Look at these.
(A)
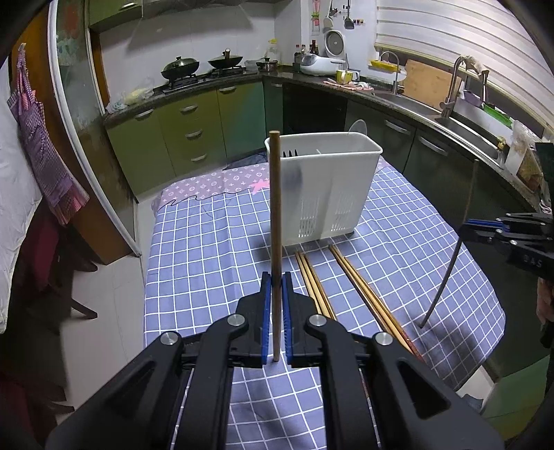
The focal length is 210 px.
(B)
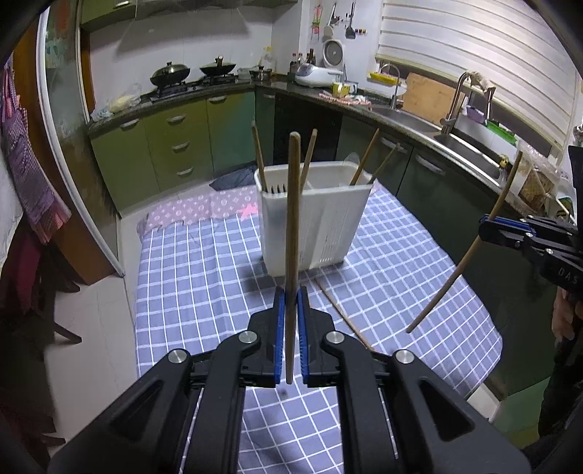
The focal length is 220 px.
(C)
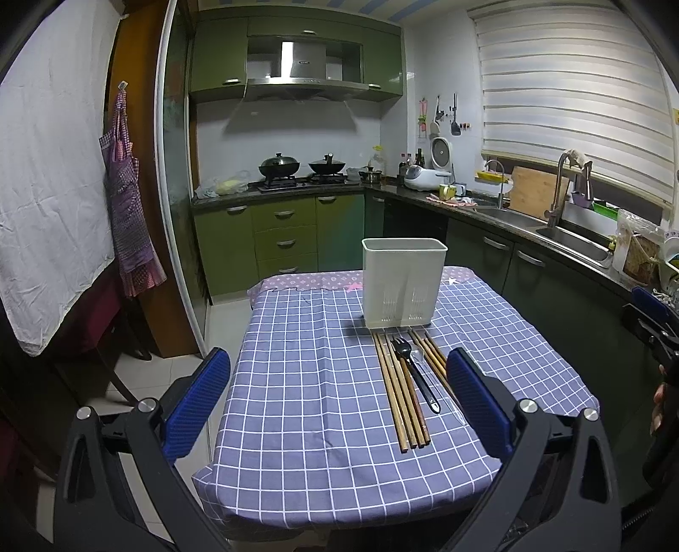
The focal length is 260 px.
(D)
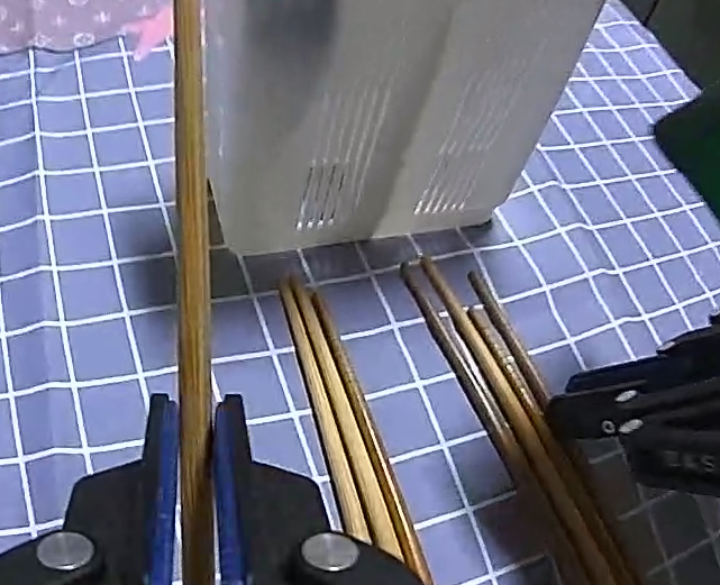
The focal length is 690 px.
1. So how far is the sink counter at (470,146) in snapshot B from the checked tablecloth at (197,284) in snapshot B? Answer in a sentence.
The vector from the sink counter at (470,146) in snapshot B to the checked tablecloth at (197,284) in snapshot B has a length of 135.6 centimeters.
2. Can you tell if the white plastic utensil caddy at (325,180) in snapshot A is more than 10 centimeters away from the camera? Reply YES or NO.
YES.
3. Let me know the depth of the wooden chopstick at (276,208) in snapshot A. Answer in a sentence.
Looking through the camera, the wooden chopstick at (276,208) in snapshot A is about 11.3 centimeters away.
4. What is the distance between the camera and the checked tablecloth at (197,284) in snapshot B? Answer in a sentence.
The camera sees the checked tablecloth at (197,284) in snapshot B at a depth of 33.1 centimeters.
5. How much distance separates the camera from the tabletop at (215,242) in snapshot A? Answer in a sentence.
Relative to the camera, the tabletop at (215,242) in snapshot A sits at a depth of 34.7 centimeters.
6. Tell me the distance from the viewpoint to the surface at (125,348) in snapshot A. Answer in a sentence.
In camera coordinates, the surface at (125,348) in snapshot A has a depth of 78.9 centimeters.
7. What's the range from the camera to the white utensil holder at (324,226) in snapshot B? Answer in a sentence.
The white utensil holder at (324,226) in snapshot B lies at roughly 29.2 centimeters from the camera.
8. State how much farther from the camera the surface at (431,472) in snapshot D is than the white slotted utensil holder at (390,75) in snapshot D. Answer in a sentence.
The front-to-back separation from the white slotted utensil holder at (390,75) in snapshot D back to the surface at (431,472) in snapshot D is 3.6 centimeters.
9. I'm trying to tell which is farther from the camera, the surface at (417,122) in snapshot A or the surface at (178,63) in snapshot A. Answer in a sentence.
Depth comparison of the surface at (417,122) in snapshot A and the surface at (178,63) in snapshot A: the farther is the surface at (178,63) in snapshot A.
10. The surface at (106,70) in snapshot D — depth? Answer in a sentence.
In camera coordinates, the surface at (106,70) in snapshot D has a depth of 34.5 centimeters.
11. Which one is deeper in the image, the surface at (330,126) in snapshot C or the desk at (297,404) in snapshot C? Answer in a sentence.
Of the desk at (297,404) in snapshot C and the surface at (330,126) in snapshot C, the one with the larger depth is the surface at (330,126) in snapshot C.
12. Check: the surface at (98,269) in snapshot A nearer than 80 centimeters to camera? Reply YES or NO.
NO.
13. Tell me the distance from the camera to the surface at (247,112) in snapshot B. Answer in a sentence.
As far as I can tell, the surface at (247,112) in snapshot B is 154.9 centimeters from the camera.
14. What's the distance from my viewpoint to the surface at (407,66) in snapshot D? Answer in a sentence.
The surface at (407,66) in snapshot D lies at roughly 22.3 centimeters from the camera.
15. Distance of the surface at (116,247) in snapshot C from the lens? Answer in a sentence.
The surface at (116,247) in snapshot C sits 91.3 centimeters from the camera.
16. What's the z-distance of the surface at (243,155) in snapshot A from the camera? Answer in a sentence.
The distance from the camera to the surface at (243,155) in snapshot A is 187.6 centimeters.
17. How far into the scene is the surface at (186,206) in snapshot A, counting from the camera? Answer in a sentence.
From where the picture was taken, the surface at (186,206) in snapshot A is about 41.7 centimeters away.
